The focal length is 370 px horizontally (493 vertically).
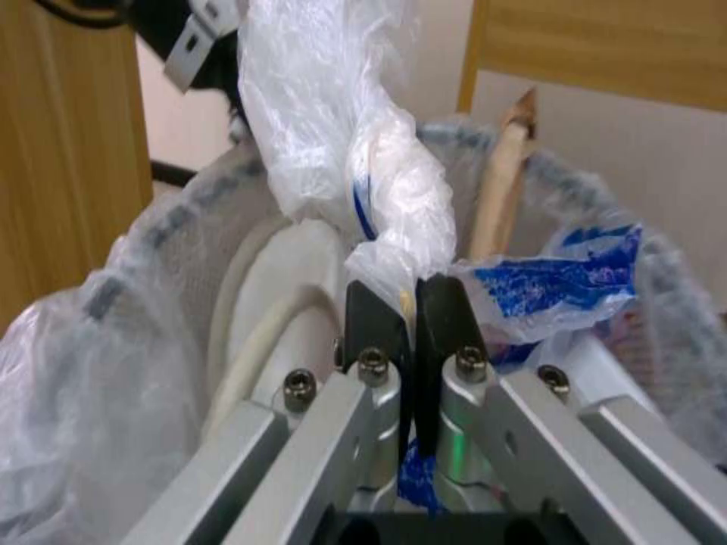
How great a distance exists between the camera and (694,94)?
325 millimetres

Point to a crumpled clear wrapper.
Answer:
(357, 151)

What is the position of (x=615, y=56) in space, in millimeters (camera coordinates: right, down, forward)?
(229, -148, 332)

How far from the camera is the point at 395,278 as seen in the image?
118 mm

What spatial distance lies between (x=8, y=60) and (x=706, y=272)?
4.413 feet

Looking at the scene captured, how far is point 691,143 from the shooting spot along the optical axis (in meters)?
0.735

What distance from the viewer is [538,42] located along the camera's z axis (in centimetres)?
34.7

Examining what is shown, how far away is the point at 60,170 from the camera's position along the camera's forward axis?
2.092 feet

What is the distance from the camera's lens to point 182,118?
108.0 cm

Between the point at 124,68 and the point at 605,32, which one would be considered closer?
the point at 605,32

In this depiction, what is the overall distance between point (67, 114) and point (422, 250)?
775 millimetres

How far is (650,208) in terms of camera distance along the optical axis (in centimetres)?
79.6

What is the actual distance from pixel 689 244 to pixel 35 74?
4.195ft

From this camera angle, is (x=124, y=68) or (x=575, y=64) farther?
(x=124, y=68)

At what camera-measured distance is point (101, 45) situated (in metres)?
0.674

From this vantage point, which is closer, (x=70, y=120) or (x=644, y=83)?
(x=644, y=83)

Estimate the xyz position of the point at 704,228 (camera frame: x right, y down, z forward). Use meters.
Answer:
(0.734, -0.068, 0.783)
